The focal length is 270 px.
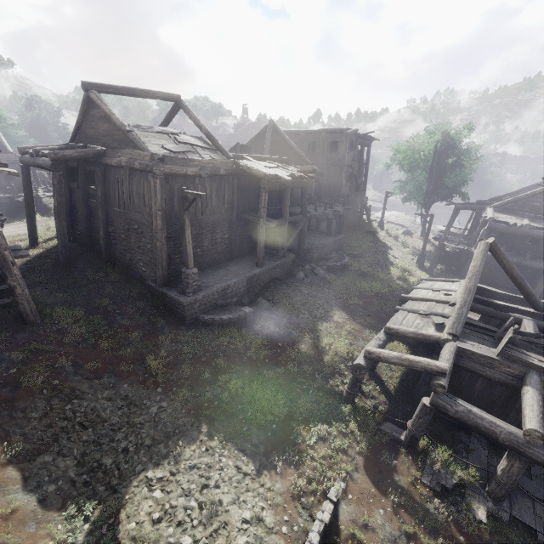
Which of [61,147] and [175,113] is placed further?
[175,113]

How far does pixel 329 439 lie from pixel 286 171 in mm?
13525

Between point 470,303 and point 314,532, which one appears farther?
point 470,303

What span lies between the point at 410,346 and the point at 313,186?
14785 mm

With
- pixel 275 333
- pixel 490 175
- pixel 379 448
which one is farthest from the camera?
pixel 490 175

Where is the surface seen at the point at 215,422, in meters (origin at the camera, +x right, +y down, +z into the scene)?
(-1.82, 4.85, 8.75)

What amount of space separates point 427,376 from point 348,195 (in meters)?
20.3

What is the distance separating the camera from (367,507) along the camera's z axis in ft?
23.8

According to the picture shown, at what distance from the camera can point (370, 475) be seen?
801 cm

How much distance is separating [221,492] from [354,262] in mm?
18298

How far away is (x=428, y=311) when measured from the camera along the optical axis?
40.9 ft

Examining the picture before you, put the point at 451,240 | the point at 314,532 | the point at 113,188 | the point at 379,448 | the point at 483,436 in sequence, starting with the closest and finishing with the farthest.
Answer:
the point at 314,532
the point at 379,448
the point at 483,436
the point at 113,188
the point at 451,240

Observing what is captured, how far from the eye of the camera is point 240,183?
16.2 metres

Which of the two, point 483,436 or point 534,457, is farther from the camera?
point 483,436

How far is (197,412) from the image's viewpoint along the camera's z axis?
352 inches

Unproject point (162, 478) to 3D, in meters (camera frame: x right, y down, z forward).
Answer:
(-2.87, 5.43, 7.14)

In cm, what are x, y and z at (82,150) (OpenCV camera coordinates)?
(-937, -602, 1342)

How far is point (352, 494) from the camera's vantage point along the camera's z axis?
24.6 ft

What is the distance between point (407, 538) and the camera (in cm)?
673

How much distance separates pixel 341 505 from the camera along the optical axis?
7219mm

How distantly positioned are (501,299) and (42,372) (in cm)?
2140

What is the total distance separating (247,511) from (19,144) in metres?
46.6

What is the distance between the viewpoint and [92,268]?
1491 cm
